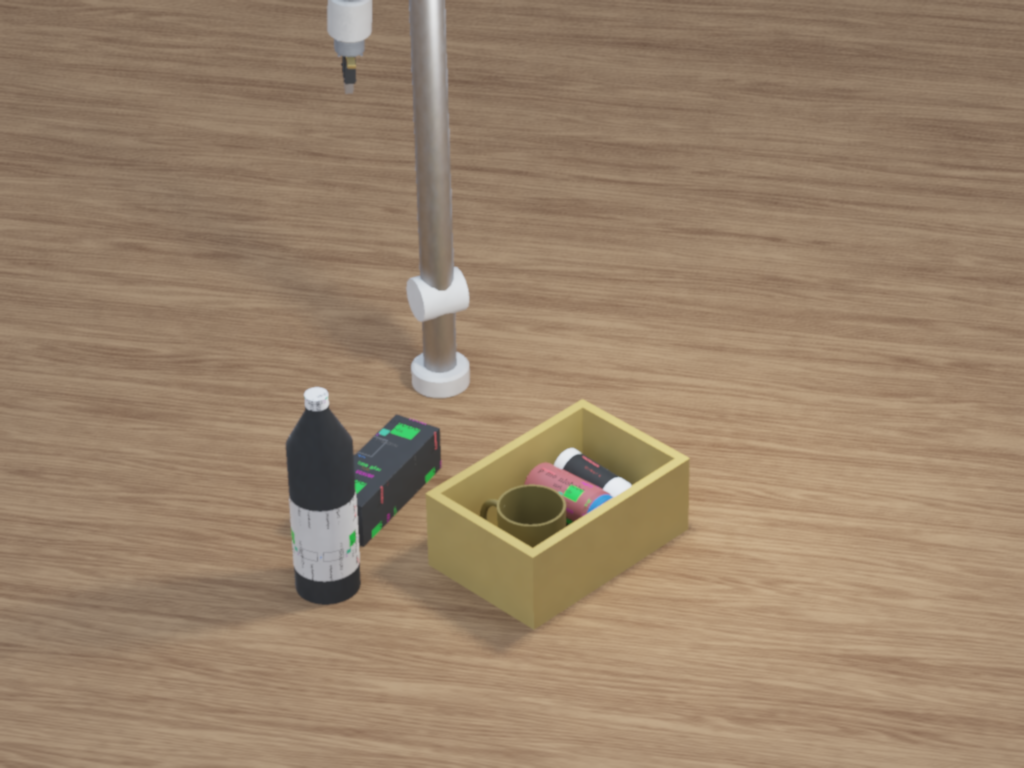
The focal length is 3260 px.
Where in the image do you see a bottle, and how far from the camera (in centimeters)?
[323,504], 423.6 centimeters

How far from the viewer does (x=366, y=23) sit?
4681mm

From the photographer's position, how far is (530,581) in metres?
4.239

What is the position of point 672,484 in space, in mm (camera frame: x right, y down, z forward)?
(216, 135, 4380)

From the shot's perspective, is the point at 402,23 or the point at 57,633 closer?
the point at 57,633

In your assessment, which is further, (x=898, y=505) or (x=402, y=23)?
(x=402, y=23)

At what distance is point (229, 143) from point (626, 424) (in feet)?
3.795

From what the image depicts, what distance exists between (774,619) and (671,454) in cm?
27.1

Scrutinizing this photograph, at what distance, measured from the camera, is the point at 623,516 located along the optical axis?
4.325 m

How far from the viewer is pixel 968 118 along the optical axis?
17.538 ft

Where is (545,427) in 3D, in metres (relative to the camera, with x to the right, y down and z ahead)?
(0.046, 0.059, 4.448)

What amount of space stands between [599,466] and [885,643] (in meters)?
0.476

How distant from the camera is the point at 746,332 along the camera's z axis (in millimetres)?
4843

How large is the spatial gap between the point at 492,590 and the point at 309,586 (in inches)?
9.55

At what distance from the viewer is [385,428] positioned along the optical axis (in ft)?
14.889

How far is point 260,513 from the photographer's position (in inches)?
177.10

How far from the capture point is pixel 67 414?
4.700 meters

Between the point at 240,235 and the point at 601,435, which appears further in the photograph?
the point at 240,235
